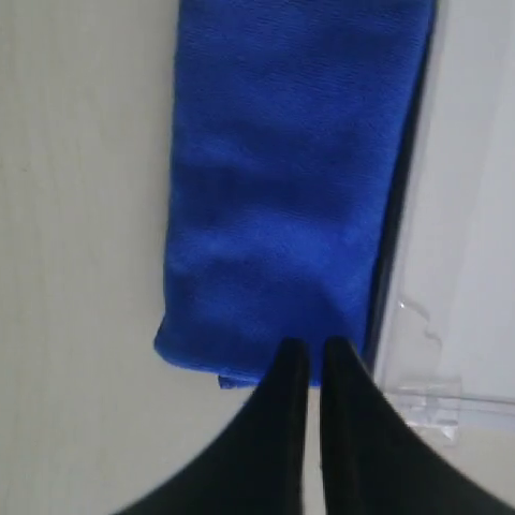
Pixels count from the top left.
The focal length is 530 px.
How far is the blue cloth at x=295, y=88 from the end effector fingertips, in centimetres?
approx. 10.0 cm
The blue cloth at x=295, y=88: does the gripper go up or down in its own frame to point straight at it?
up
